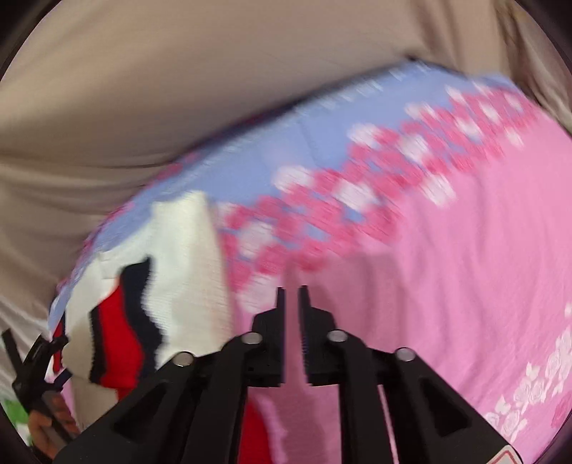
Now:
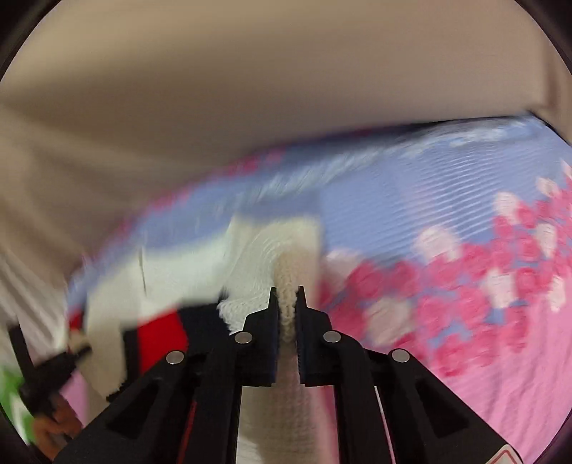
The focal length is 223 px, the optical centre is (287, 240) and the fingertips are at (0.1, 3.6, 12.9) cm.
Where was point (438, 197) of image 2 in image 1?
[296, 146]
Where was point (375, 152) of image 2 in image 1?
[260, 128]
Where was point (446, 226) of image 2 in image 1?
[301, 163]
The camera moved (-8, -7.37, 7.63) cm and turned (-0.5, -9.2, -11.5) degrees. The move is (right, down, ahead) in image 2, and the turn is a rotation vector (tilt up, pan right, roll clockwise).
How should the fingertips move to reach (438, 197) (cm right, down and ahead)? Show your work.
Same point in image 1: (296, 146)
Lens distortion: too large to triangulate
Depth by eye ≈ 19.8 cm
Right of the camera ≈ 16.5 cm
Down from the camera ≈ -4.7 cm
From the fingertips = (right, down, depth) - fingertips = (16.5, -4.7, 19.8) - (0.1, 3.6, 12.9) = (16.4, -8.3, 6.9) cm
Is that point where the fingertips would close? no
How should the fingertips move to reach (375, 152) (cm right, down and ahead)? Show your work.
Same point in image 1: (260, 128)
Lens distortion: too large to triangulate
Depth by eye ≈ 26.8 cm
Right of the camera ≈ 12.1 cm
Down from the camera ≈ -12.1 cm
From the fingertips = (right, down, depth) - fingertips = (12.1, -12.1, 26.8) - (0.1, 3.6, 12.9) = (12.0, -15.7, 13.9) cm
Is that point where the fingertips would close? no
